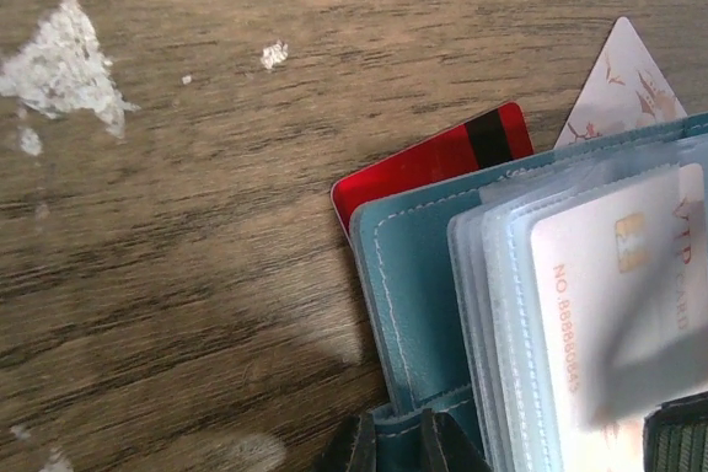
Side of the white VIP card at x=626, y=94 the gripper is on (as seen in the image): left
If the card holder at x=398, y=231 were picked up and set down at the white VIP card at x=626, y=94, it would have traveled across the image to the right.
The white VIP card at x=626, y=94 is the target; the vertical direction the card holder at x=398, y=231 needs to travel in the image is up.
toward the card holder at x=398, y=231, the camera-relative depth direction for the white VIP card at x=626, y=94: closer
